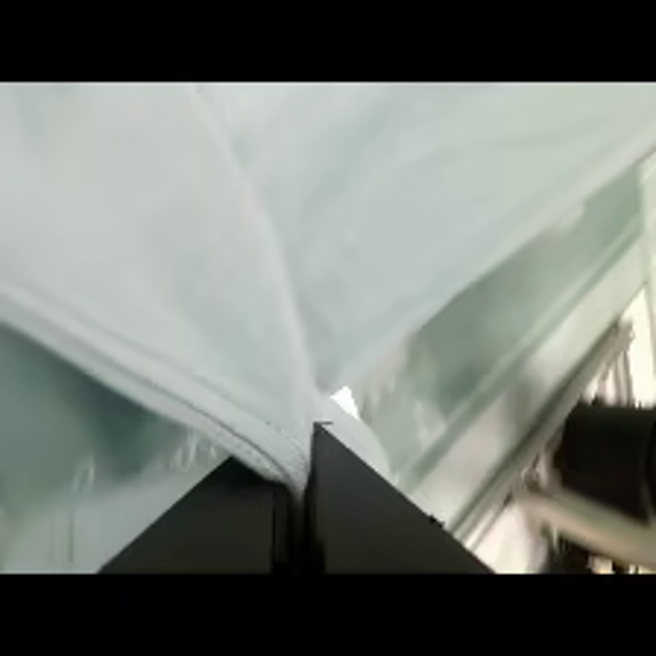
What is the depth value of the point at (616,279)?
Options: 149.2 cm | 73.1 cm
73.1 cm
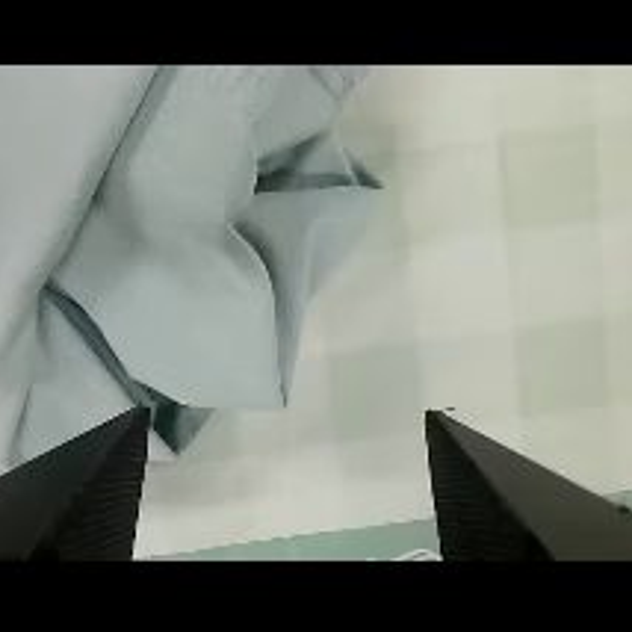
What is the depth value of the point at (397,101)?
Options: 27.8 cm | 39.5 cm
27.8 cm
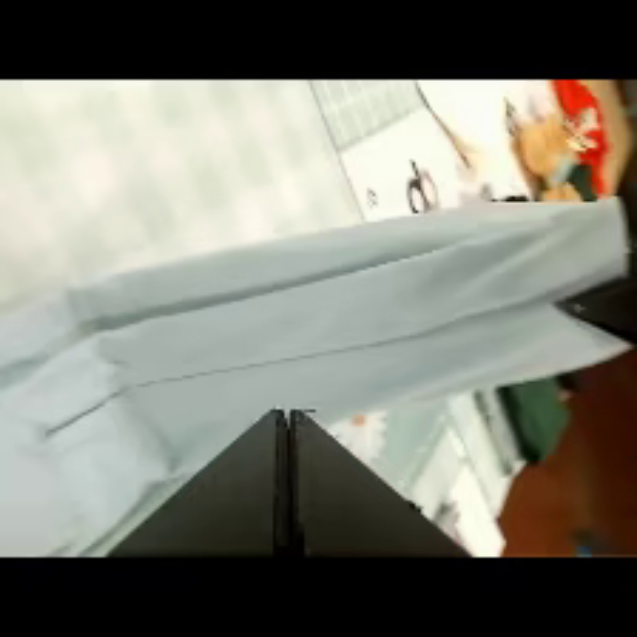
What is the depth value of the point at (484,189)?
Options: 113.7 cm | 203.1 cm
113.7 cm
